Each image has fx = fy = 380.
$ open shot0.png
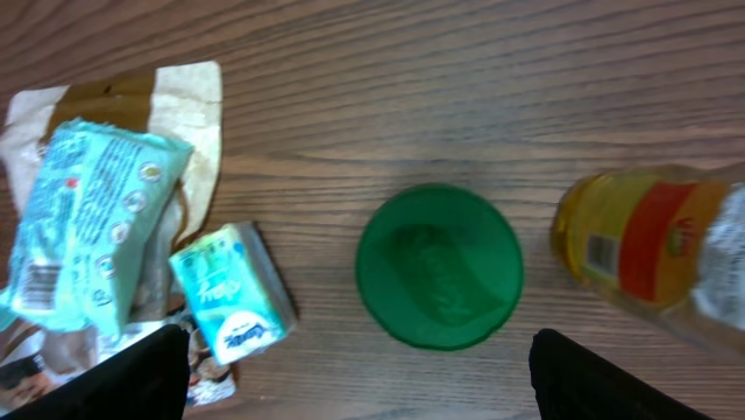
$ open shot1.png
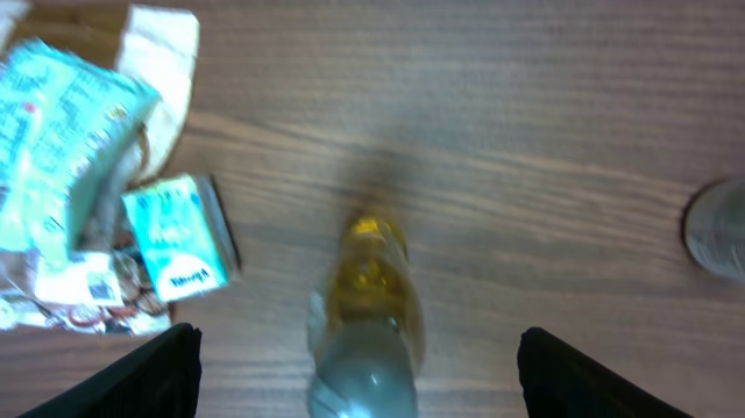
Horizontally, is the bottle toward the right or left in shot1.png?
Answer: right
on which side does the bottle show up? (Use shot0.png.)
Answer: right
